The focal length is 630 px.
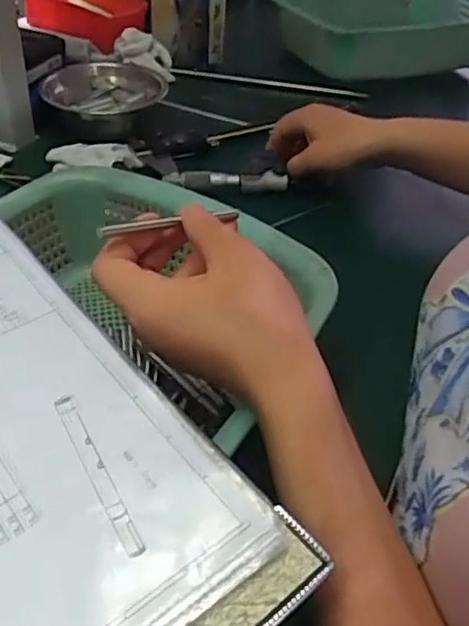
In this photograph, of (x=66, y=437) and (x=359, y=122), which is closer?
(x=66, y=437)

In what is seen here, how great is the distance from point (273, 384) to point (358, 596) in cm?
8.3

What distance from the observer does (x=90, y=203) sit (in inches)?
17.03

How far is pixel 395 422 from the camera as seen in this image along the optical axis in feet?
1.966

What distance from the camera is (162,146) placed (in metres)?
0.604

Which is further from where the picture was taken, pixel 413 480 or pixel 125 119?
pixel 125 119

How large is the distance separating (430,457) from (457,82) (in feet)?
2.238

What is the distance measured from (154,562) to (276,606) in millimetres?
42

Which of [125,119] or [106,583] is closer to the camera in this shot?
[106,583]

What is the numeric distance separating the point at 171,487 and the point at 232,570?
0.036m

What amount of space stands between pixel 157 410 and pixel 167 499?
0.134 ft

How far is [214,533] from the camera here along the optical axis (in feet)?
0.712

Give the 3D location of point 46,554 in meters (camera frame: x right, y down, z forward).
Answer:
(-0.063, 0.080, 0.210)

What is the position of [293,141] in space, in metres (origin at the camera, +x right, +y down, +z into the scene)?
(0.054, -0.157, 0.569)

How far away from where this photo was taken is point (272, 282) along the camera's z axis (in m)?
0.270

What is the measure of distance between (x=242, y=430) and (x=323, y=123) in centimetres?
34.9

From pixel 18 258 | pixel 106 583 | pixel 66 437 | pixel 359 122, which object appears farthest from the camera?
pixel 359 122

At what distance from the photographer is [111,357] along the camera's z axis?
0.273m

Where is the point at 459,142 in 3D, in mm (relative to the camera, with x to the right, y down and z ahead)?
(179, -136, 500)

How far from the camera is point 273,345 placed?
0.259 metres

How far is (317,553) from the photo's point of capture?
0.220m

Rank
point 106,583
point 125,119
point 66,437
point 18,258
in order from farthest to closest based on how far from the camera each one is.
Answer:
1. point 125,119
2. point 18,258
3. point 66,437
4. point 106,583

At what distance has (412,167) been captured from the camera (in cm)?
52.7
